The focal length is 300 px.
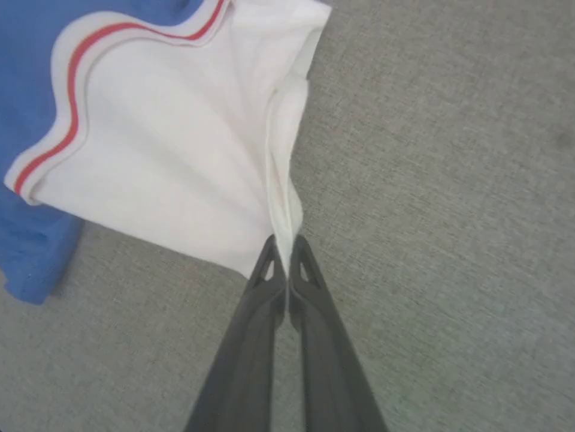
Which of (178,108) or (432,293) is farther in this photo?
(178,108)

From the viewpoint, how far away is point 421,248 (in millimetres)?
120

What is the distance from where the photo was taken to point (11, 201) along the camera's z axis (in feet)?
0.491

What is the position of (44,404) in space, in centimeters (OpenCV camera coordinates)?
(-12.8, 10.0, 14.5)

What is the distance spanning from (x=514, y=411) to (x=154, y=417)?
0.152 meters

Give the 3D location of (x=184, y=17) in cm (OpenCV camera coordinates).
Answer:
(-5.2, -10.0, 14.3)

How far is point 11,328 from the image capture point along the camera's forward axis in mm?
150

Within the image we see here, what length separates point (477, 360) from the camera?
0.376ft

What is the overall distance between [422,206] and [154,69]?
0.141 metres

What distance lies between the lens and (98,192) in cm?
14.3

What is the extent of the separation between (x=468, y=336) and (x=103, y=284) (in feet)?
0.538

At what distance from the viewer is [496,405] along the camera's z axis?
112 mm

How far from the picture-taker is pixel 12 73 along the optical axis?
15.6 cm

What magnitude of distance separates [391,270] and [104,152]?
0.480ft

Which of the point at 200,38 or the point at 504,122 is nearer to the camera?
the point at 504,122

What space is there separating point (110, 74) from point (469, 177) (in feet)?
0.573

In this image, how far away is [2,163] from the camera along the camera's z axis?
0.484 feet

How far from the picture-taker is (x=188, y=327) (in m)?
0.132

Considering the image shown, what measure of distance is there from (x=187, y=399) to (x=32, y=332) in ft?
0.313

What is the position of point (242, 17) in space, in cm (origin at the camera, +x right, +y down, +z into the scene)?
(-2.2, -9.5, 13.9)

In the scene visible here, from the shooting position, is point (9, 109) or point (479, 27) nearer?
point (479, 27)
